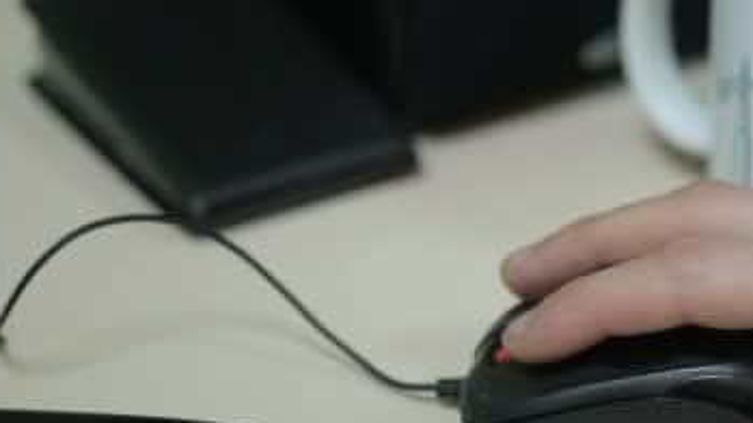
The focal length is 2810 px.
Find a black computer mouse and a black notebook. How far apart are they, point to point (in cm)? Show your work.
Black computer mouse: at (659, 400), depth ≈ 67.8 cm
Black notebook: at (212, 89), depth ≈ 82.8 cm
Gap across the image ≈ 15.1 cm
Depth gap = 82.8 - 67.8 = 15.0 cm
Distance = sqrt(gap across the image^2 + depth gap^2) = sqrt(15.1^2 + 15.0^2) = 21.3 cm
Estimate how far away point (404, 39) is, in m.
0.820
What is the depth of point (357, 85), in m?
0.838
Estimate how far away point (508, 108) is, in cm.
86.2
